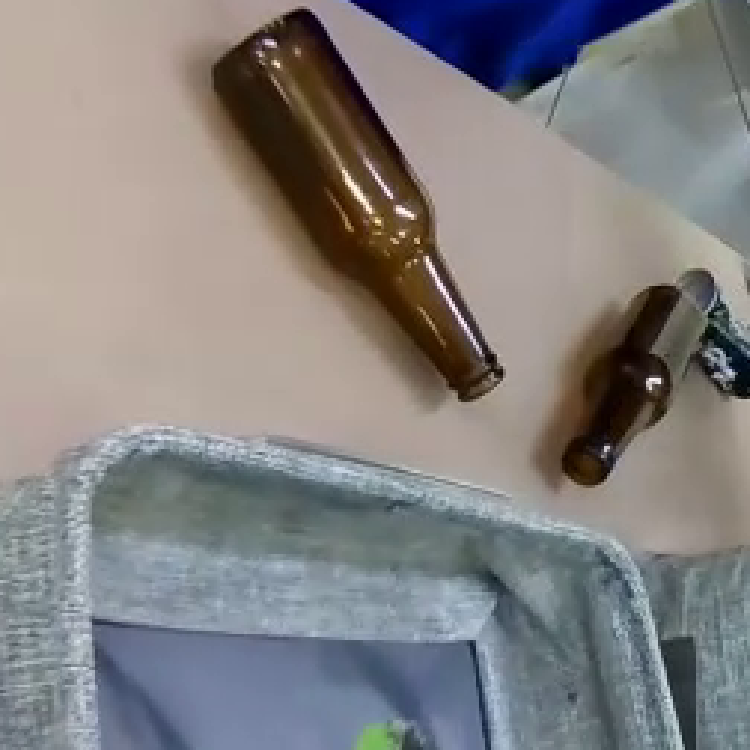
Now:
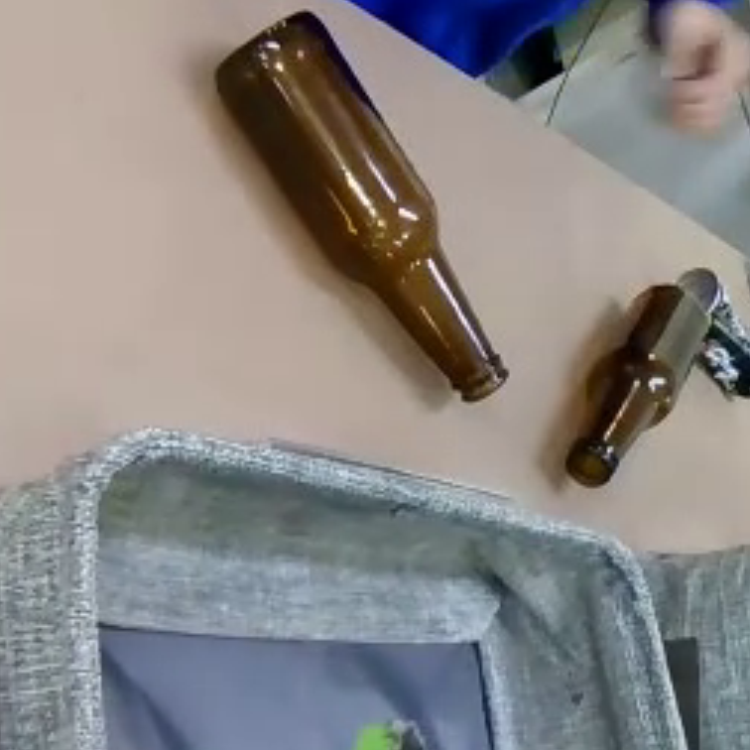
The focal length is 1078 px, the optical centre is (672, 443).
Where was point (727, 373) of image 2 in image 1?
[725, 373]
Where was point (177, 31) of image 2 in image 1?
[174, 30]
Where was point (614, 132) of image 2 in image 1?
[612, 134]
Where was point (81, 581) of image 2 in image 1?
[76, 575]
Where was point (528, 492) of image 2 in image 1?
[524, 491]
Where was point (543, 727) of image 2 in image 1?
[539, 726]
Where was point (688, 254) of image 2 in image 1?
[687, 255]
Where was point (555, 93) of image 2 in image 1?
[553, 95]
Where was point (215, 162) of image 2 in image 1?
[213, 160]
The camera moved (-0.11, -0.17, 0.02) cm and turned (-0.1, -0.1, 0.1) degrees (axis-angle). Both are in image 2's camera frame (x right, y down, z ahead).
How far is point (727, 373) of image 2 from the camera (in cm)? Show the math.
Match in image 1: (725, 373)
Lens distortion: small
Corrected for the turn = (725, 373) rotated by (0.1, 0.1, -0.1) degrees = (727, 371)
Parallax in y = 371 - 373 = -2 px, too small to triangulate
Estimated depth ≈ 81.6 cm
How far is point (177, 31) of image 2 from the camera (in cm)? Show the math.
Match in image 1: (174, 30)
Lens distortion: too large to triangulate
Estimated depth ≈ 41.5 cm
